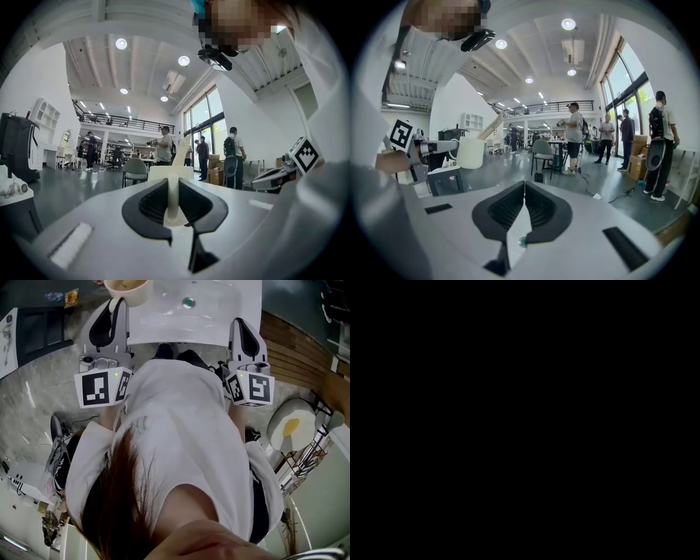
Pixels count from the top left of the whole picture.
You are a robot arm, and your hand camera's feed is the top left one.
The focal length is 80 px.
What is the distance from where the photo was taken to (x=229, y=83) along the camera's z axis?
2613 mm

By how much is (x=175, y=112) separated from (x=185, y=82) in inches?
100.17

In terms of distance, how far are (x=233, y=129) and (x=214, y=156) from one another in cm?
115.6

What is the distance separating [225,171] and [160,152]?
161.1 centimetres

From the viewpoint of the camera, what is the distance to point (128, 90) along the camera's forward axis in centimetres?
600.2

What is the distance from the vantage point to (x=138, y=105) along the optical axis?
6.445 meters

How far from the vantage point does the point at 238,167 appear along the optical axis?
5.030ft

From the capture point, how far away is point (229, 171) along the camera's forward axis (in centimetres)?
153.4

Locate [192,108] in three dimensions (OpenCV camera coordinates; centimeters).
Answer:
(140.7, -221.5, 569.6)

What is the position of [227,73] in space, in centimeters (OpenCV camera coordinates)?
(107.9, -129.0, 120.3)

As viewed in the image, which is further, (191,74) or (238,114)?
(191,74)

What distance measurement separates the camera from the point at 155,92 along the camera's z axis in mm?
6279

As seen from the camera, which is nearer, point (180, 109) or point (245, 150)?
point (245, 150)

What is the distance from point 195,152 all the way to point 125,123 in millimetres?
5537

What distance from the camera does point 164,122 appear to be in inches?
284.62

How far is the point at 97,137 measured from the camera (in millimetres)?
5273

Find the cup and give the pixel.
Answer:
[170, 174]

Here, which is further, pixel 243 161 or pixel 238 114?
pixel 238 114
